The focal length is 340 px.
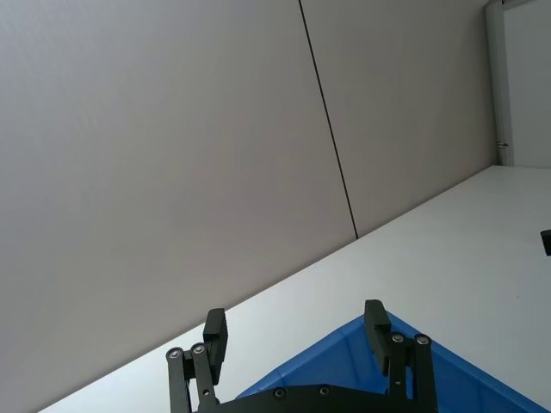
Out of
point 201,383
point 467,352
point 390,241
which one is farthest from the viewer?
point 390,241

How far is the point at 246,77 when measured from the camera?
1.695 feet

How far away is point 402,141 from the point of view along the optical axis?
0.666 metres

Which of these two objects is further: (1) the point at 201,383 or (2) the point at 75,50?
(2) the point at 75,50

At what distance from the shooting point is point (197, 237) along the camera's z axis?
0.518 meters

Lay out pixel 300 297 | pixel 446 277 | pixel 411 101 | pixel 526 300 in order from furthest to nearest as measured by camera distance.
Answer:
pixel 411 101 → pixel 300 297 → pixel 446 277 → pixel 526 300

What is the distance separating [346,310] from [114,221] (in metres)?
0.342

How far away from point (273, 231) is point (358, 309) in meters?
0.190

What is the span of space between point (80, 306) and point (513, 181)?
2.622 feet

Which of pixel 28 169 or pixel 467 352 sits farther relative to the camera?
pixel 28 169

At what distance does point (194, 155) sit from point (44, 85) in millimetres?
198

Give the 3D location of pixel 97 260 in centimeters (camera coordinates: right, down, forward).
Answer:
(-24.4, 8.0, 45.9)

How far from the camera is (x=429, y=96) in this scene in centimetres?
67.4

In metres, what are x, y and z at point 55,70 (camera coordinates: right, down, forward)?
(-0.270, -0.160, 0.409)

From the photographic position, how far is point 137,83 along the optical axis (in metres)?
0.452

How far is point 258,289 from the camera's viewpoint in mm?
580

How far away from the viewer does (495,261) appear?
18.69 inches

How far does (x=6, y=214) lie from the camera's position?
0.406m

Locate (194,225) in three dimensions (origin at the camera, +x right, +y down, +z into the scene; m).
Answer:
(-0.125, 0.037, 0.514)

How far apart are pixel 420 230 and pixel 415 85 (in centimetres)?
28.0

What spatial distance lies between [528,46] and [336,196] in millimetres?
457

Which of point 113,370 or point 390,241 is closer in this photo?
point 113,370

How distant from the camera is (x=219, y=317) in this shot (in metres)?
0.165
